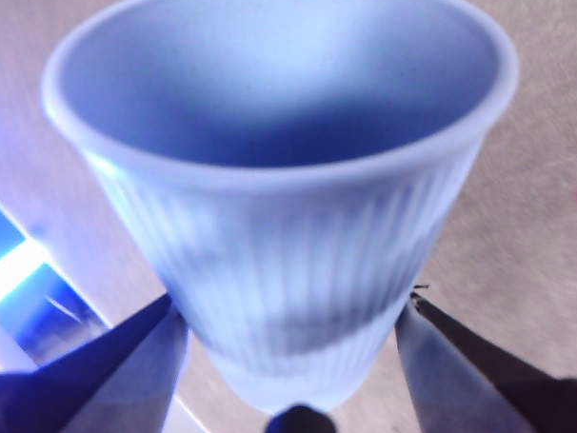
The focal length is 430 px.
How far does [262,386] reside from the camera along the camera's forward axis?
11.3cm

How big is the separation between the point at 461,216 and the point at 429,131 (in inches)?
6.28

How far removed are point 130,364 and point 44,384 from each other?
26 millimetres

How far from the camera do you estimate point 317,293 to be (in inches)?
2.99

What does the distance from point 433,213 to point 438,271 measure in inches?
7.33

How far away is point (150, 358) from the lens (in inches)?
3.85

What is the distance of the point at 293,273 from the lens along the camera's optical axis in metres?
0.070

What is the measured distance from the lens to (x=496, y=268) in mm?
252

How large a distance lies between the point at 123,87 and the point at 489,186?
0.211 metres

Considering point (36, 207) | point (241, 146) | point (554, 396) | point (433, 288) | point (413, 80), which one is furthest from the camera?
point (433, 288)

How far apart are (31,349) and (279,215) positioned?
23.4 centimetres

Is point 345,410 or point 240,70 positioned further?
point 345,410

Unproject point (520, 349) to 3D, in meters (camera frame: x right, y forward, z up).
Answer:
(0.143, 0.266, -0.083)

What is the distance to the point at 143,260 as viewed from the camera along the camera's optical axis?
21.4 centimetres

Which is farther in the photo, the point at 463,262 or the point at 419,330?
the point at 463,262

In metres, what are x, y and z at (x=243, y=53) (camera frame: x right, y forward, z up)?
(-0.012, 0.111, 0.042)

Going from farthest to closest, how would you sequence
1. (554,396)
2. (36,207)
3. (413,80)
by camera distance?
(36,207)
(413,80)
(554,396)

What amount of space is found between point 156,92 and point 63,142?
0.120 m

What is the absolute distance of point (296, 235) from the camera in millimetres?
63

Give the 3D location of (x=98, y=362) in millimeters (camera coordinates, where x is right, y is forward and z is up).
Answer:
(-37, 84, -28)

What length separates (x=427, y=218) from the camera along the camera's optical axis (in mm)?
73

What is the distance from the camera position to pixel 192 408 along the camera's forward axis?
0.762 ft

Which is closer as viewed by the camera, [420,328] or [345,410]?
[420,328]
